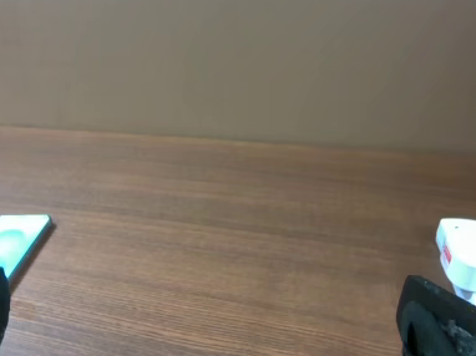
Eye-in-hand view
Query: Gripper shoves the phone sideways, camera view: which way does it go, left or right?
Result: Left.
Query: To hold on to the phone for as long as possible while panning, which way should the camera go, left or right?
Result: Left.
